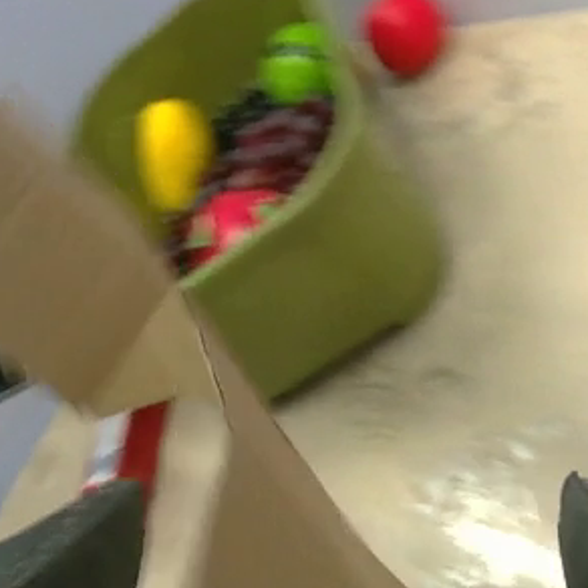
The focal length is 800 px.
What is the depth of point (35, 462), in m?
0.845
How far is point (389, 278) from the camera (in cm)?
56.3
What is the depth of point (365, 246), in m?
0.534
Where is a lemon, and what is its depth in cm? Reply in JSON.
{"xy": [172, 143], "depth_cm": 75.1}
